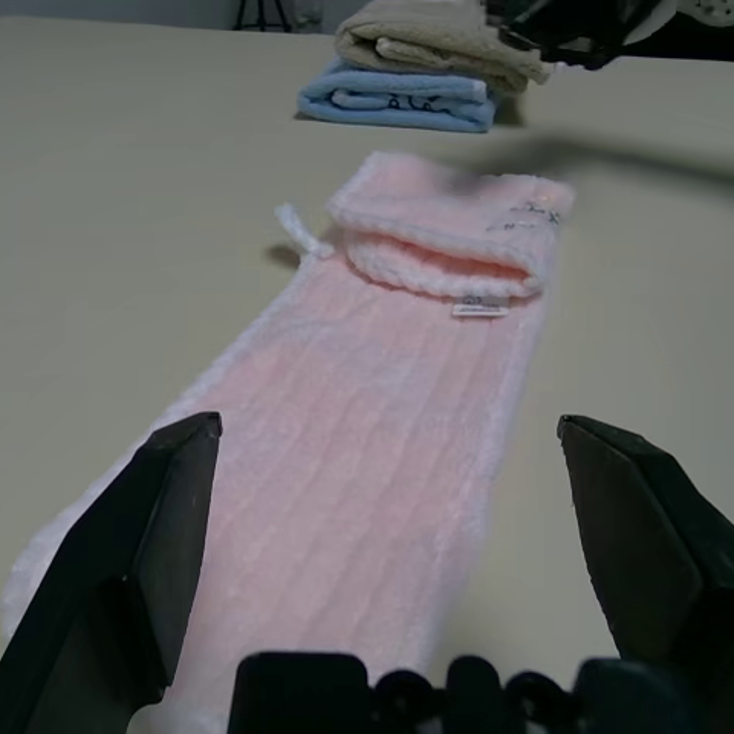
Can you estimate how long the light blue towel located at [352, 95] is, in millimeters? 162 millimeters.
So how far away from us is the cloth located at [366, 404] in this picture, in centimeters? Estimated at 24 centimeters.
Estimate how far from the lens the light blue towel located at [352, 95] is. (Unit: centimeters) That's 52 centimeters.
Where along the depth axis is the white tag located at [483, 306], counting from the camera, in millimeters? The white tag located at [483, 306] sits about 289 millimeters away.
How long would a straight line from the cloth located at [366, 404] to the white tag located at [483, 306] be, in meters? That's roughly 0.09 meters.
